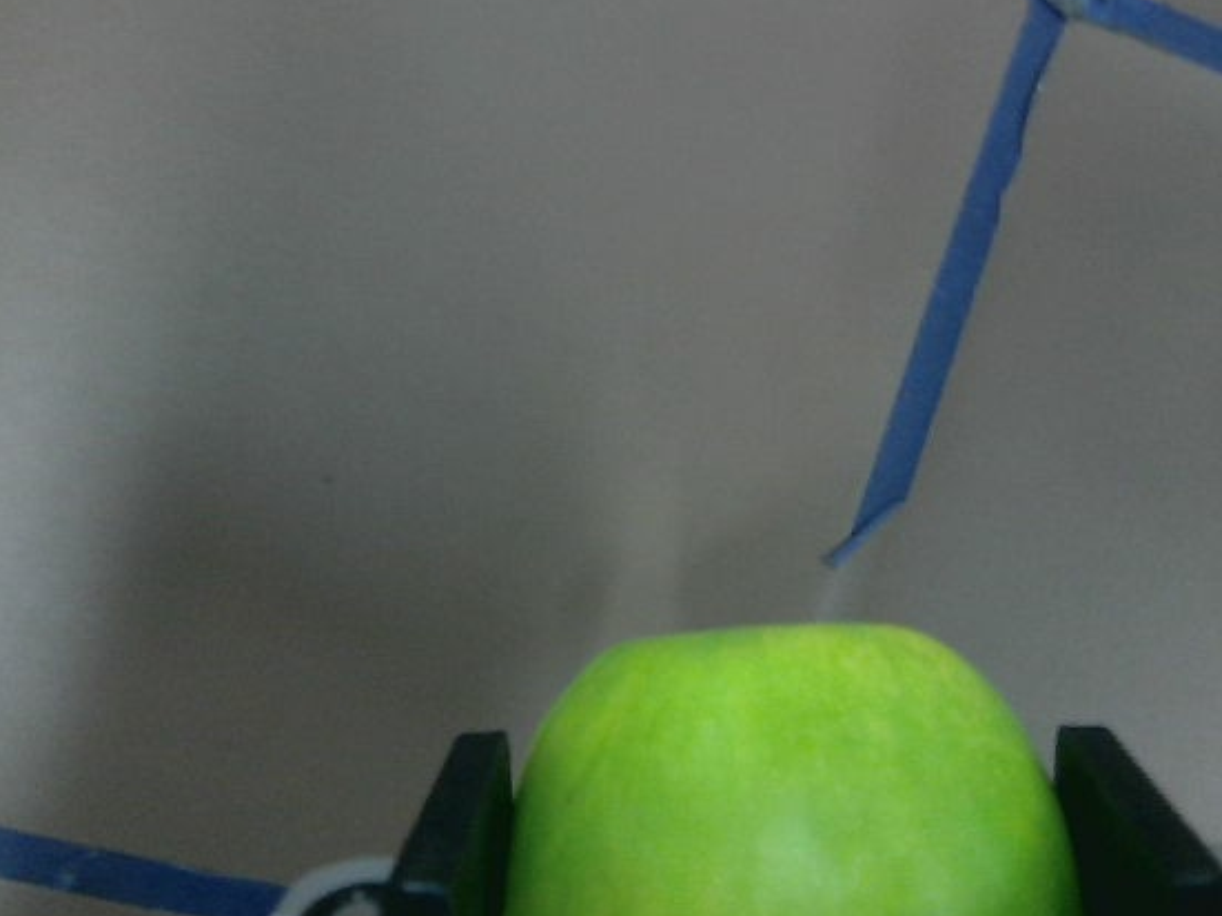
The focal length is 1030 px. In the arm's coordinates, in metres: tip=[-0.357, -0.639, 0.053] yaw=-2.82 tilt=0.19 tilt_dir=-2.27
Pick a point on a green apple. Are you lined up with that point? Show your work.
Green apple: pixel (817, 772)
Going straight down, the gripper lands at: (777, 763)
Gap right in the image ~ 0.001 m
Gap up in the image ~ 0.006 m
Image right, in the arm's axes = (cos(yaw), sin(yaw)) = (cos(-2.82), sin(-2.82)) = (-0.949, -0.316)
Image up, in the arm's axes = (-sin(yaw), cos(yaw)) = (0.316, -0.949)
Move = gap right * image right + gap up * image up = 0.001 * (-0.949, -0.316) + 0.006 * (0.316, -0.949) = (0.001, -0.006) m
New position = tip + move = (-0.357, -0.639) + (0.001, -0.006) = (-0.356, -0.645) m
Length of the move = sqrt(0.001**2 + (-0.006)**2) = 0.006 m
Lined up (within 0.02 m)? 0.006 < 0.02, so yes
